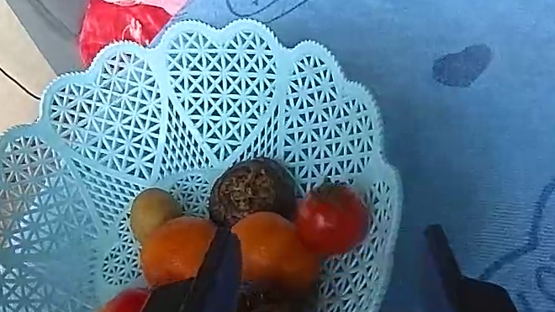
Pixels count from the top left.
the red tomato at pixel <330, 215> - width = 2.7cm
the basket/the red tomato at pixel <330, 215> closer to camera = the red tomato
